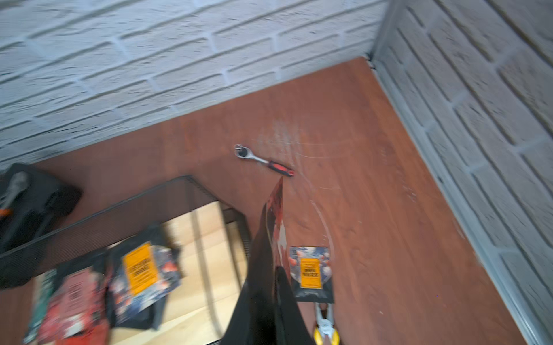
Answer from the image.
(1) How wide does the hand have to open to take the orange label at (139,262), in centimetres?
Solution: Best guess: 3.8 centimetres.
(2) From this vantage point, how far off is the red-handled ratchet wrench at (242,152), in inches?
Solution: It's roughly 18.6 inches from the lens.
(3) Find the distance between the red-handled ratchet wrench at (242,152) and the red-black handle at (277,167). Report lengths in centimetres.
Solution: They're about 9.4 centimetres apart.
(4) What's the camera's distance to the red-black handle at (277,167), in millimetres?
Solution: Its depth is about 446 millimetres.
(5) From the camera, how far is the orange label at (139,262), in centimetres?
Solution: I'd estimate 24.9 centimetres.
